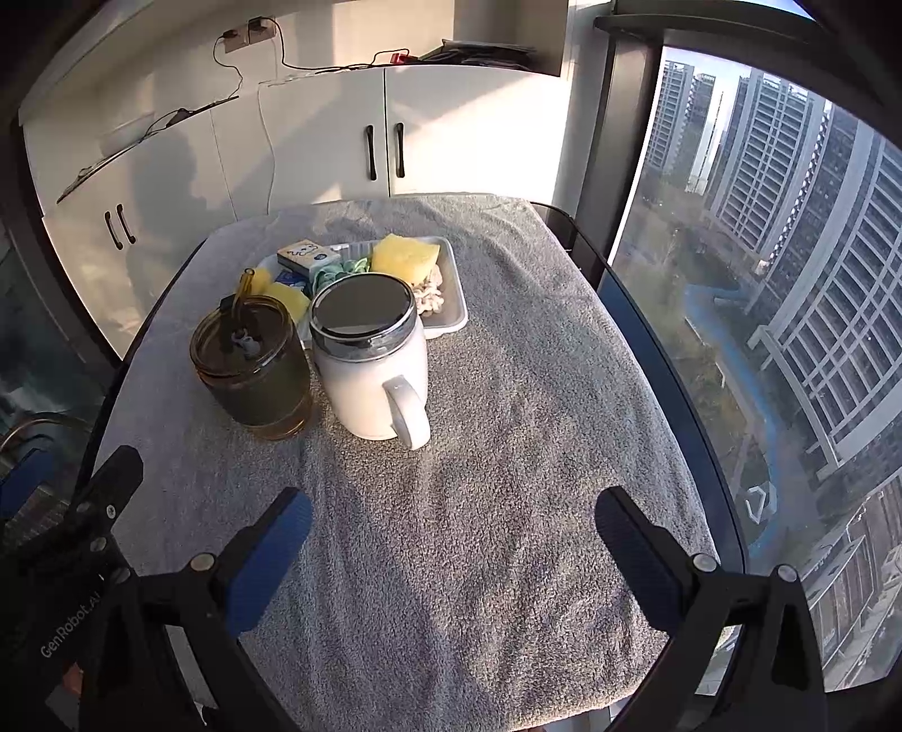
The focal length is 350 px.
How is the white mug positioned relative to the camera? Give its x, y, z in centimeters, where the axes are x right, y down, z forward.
(-5.2, -3.5, 20.7)
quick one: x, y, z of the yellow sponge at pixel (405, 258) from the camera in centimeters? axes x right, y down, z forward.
(-5.2, -14.8, 36.3)
